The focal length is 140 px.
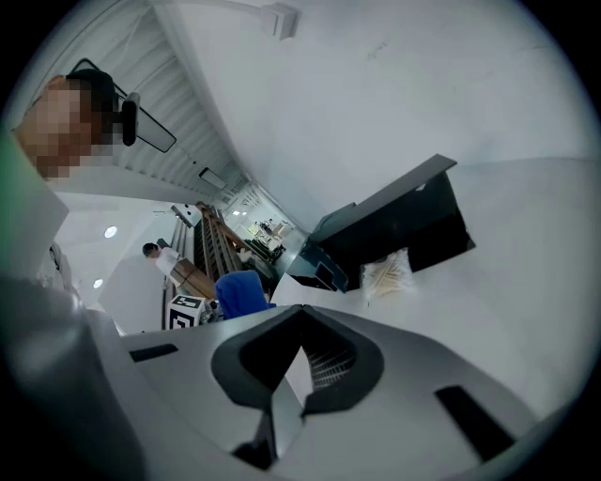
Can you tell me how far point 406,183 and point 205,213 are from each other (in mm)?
3306

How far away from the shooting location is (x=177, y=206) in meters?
3.71

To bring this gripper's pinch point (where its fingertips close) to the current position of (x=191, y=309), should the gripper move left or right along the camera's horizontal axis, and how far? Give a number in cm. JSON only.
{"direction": "left", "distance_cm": 19.6}

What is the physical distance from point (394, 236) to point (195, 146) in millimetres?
2609

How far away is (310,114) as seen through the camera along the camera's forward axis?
426mm

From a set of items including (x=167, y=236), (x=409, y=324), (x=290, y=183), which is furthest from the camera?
(x=167, y=236)

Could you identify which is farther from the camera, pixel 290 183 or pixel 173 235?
pixel 173 235

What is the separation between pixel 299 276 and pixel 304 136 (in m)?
0.60

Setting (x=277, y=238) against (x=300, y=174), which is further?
(x=277, y=238)

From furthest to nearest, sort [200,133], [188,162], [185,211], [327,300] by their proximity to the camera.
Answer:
[185,211]
[188,162]
[200,133]
[327,300]

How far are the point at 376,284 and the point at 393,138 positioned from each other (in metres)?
0.37

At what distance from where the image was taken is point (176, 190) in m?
1.92

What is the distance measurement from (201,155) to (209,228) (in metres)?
1.28

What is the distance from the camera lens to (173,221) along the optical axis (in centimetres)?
350.7

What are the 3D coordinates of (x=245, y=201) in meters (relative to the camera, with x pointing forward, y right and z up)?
(3.960, -1.602, 1.022)

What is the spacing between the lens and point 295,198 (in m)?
1.67

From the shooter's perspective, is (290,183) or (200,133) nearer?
(290,183)

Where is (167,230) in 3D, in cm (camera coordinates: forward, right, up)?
(305.1, -362.2, 15.4)

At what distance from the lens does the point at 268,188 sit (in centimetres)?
248.7

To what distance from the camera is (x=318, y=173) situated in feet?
2.53

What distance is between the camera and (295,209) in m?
2.21

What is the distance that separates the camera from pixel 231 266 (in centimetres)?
192.8

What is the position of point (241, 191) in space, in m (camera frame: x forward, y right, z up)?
(3.903, -1.713, 1.326)

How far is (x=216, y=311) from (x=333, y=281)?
25.2 cm

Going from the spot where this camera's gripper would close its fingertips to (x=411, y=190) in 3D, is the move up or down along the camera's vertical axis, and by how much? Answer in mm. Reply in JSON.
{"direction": "up", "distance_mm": 100}

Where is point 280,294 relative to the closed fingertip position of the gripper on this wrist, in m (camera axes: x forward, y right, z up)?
(0.360, -0.061, -0.148)

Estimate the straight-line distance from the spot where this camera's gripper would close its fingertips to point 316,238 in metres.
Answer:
0.13
